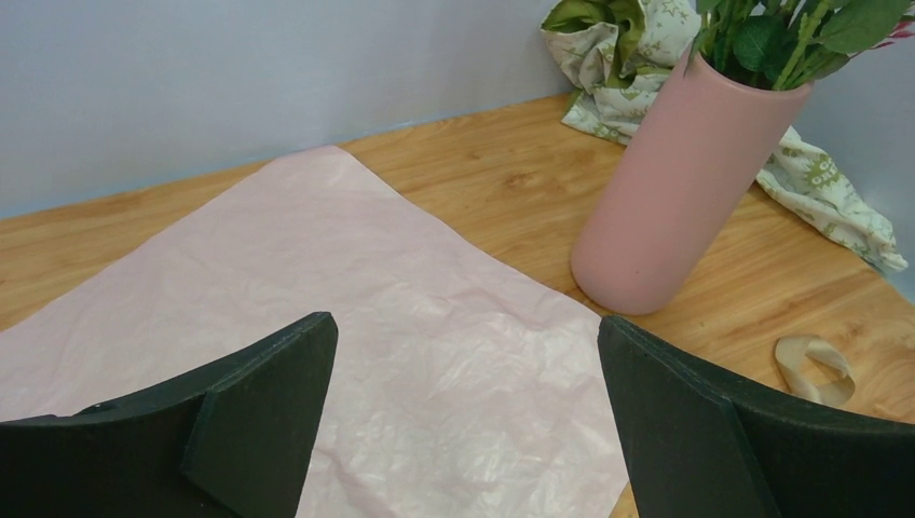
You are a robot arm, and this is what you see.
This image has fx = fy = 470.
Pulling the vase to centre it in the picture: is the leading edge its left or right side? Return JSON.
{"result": "left"}

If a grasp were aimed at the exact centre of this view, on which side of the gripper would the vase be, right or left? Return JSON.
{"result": "right"}

